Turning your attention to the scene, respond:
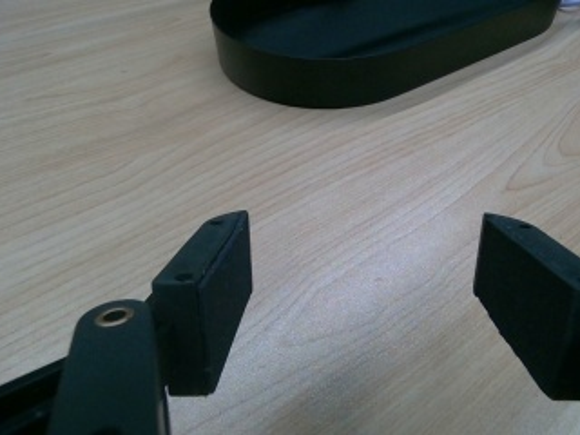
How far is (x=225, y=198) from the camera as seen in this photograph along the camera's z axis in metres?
0.190

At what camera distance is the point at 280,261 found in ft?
0.536

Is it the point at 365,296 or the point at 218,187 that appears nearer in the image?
the point at 365,296

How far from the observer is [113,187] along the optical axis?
0.653 feet

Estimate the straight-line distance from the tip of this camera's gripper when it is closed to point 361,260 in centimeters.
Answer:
5.1

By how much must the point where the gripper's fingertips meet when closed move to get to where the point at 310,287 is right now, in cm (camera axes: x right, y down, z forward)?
(-1.2, 2.0, 4.2)

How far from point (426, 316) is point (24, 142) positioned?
8.91 inches

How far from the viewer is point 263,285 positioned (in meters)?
0.157

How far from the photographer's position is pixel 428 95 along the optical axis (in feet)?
0.780

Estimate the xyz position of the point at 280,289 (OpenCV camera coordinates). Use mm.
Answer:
(-4, 28, 155)

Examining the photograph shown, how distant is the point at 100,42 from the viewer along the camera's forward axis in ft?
1.003

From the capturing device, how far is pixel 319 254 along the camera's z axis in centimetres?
16.4

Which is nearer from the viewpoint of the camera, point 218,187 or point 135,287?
point 135,287

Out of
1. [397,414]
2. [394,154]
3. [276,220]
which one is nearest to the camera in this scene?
[397,414]

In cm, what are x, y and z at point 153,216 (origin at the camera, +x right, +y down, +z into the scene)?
(-6.1, 0.0, 18.4)

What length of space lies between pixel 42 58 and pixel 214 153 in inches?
6.83

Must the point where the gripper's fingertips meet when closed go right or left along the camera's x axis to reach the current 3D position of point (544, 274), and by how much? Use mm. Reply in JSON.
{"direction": "right", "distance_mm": 28}

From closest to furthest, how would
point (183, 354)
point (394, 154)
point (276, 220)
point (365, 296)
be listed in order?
point (183, 354) < point (365, 296) < point (276, 220) < point (394, 154)

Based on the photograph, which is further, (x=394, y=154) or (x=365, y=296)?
(x=394, y=154)

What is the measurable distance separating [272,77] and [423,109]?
90 mm

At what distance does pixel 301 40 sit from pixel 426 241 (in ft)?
0.630

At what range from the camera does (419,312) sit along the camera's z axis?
14.3 centimetres

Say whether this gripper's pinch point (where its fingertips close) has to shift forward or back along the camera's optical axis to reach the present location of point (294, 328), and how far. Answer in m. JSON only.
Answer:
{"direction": "forward", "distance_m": 0.031}

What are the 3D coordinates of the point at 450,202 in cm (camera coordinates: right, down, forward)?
(7.5, -0.7, 17.8)

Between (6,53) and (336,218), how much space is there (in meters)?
0.280

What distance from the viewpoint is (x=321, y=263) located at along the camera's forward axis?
161 millimetres

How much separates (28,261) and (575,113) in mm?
292
